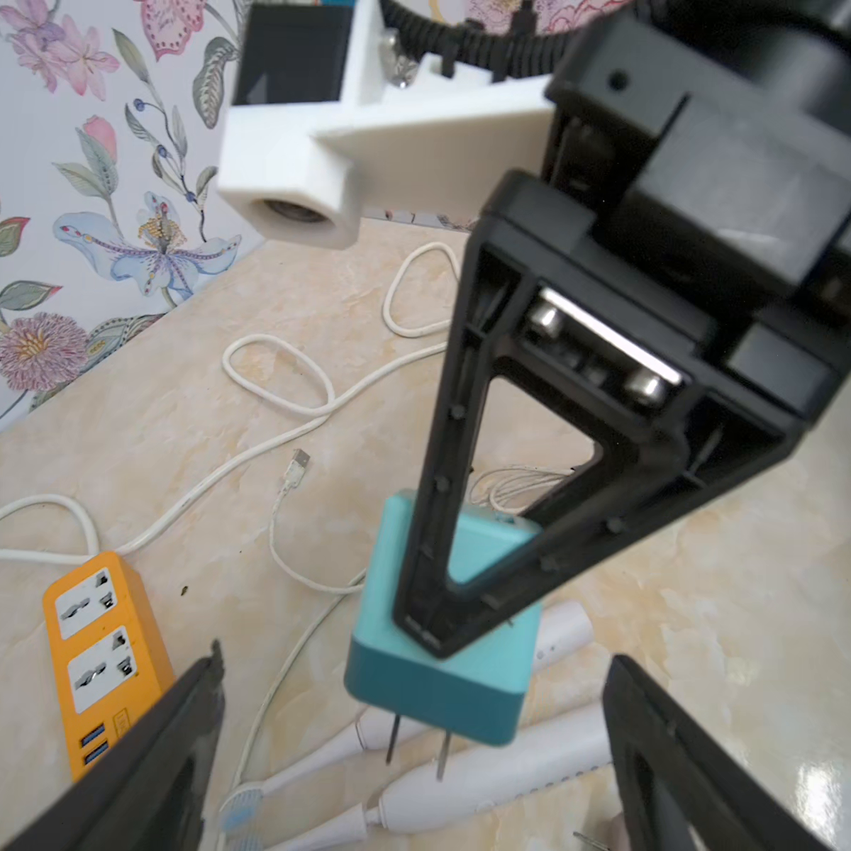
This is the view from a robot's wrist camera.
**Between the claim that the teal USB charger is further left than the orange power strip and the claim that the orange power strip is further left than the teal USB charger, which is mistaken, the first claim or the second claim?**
the first claim

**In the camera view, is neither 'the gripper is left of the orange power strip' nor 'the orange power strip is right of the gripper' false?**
no

